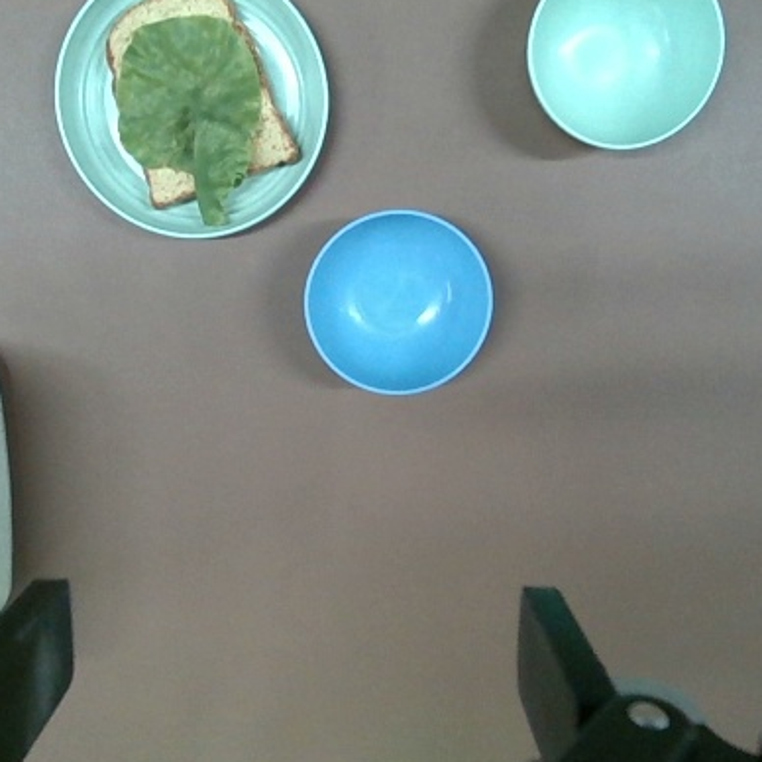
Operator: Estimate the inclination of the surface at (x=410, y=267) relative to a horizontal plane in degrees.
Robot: 22
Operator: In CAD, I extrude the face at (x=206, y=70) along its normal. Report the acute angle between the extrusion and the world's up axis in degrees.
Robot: 9
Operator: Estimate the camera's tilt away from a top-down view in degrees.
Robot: 14
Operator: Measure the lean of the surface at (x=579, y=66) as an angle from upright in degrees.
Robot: 83
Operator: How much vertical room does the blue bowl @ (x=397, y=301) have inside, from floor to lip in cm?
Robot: 4.2
